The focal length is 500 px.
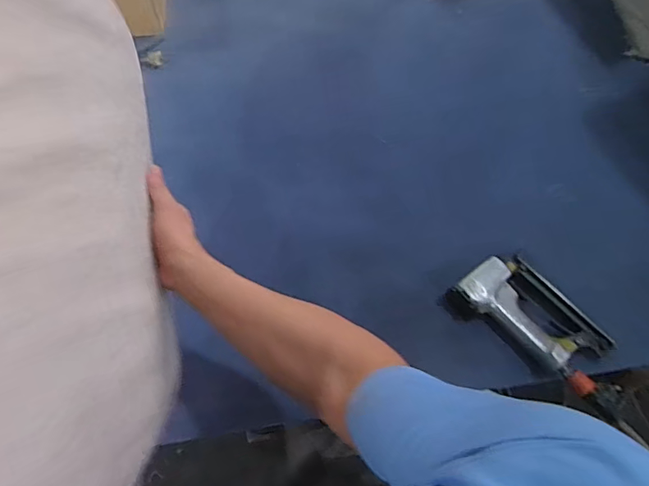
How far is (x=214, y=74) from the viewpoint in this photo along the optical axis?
91.0 cm

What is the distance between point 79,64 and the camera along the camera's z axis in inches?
15.22

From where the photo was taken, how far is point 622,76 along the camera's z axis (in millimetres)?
993

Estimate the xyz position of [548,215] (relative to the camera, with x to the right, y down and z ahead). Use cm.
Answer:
(45.5, -5.7, 105.6)

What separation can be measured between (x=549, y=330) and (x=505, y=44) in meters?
0.57

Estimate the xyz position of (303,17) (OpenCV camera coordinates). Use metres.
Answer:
(-0.043, -0.455, 0.996)

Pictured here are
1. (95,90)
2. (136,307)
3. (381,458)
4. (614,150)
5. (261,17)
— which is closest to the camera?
(381,458)

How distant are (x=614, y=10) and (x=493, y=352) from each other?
29.12 inches

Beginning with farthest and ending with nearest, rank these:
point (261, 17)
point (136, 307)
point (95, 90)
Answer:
1. point (261, 17)
2. point (136, 307)
3. point (95, 90)

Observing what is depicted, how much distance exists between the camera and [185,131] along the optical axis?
2.912 feet

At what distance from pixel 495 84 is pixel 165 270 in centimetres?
75.9

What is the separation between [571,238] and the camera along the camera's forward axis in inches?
42.18

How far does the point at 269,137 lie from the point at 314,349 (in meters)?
0.48

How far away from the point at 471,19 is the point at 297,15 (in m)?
0.35

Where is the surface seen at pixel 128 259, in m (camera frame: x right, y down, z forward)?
(-0.192, 0.016, 0.471)

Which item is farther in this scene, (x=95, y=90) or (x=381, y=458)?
(x=95, y=90)

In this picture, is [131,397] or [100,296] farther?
[131,397]

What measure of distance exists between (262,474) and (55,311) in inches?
41.79

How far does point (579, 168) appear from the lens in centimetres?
95.9

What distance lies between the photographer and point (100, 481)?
1.132 feet

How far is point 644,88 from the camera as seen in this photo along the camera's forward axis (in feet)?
3.21

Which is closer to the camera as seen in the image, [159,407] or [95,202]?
[95,202]

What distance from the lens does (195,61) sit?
3.075ft
